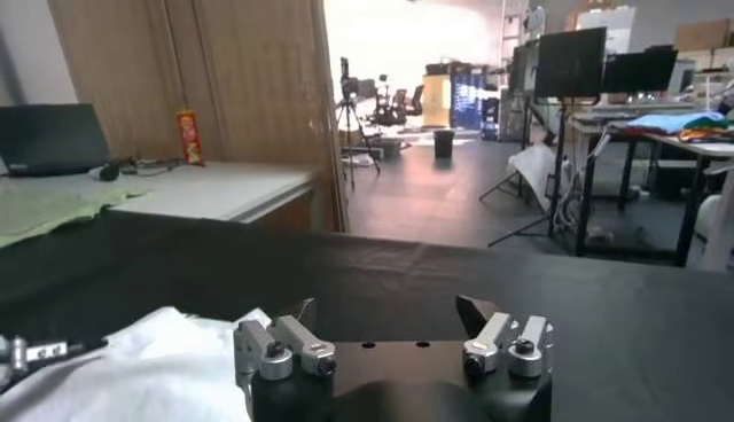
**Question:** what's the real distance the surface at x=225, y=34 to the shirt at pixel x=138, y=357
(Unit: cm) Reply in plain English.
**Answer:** ~140 cm

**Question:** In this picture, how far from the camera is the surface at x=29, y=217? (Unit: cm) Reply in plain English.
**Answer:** Maybe 92 cm.

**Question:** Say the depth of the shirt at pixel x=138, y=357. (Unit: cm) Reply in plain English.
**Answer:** The depth is 38 cm.

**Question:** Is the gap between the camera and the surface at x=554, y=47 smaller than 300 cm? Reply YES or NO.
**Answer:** YES

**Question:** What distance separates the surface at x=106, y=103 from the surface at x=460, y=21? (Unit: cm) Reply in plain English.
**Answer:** About 603 cm, straight-line.

